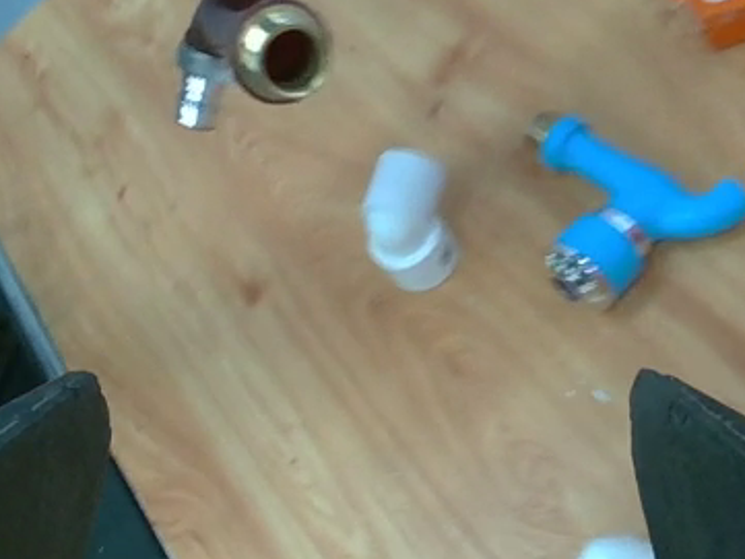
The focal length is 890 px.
Question: Estimate the width of the white elbow fitting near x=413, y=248: is it below 20 mm? Answer yes or no.
Answer: no

Question: To put the brown faucet at the white elbow fitting, which way in the frame must it move? Answer with up or down.
Answer: down

Question: With the brown faucet as reference, answer right or left: where is the white elbow fitting in the image?
Answer: right

